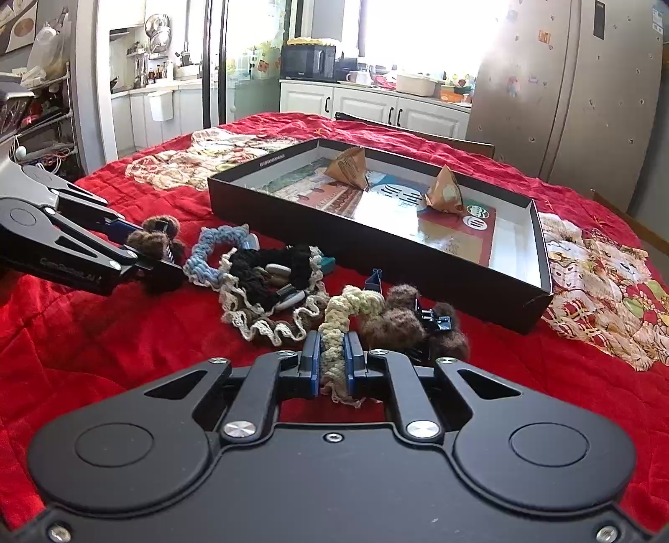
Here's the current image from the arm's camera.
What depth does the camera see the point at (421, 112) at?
I'd say 164.2 centimeters.

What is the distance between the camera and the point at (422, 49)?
Roughly 178.0 centimeters.

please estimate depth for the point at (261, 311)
Estimated at 18.7 centimeters.

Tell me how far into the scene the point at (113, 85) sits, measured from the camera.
Somewhere near 263.0 centimeters.

